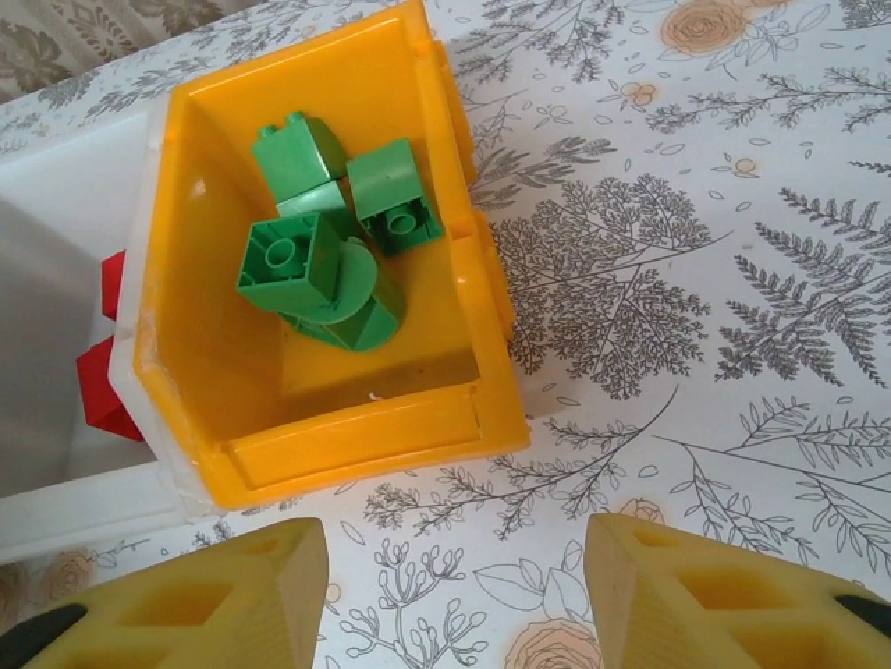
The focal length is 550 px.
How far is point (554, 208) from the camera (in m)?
0.26
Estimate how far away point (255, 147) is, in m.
0.25
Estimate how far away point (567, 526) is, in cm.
19.6
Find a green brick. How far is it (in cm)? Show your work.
Location: (394, 209)
Edges: (372, 153), (409, 248)
Size in the image = sqrt((409 - 372)^2 + (248 - 153)^2) = 102 px
Real size: about 4.7 cm
Depth = focal length * real size / size in the image = 550 * 4.7 / 102 = 25.3 cm
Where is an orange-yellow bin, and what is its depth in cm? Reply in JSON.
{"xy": [283, 411], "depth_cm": 24.1}
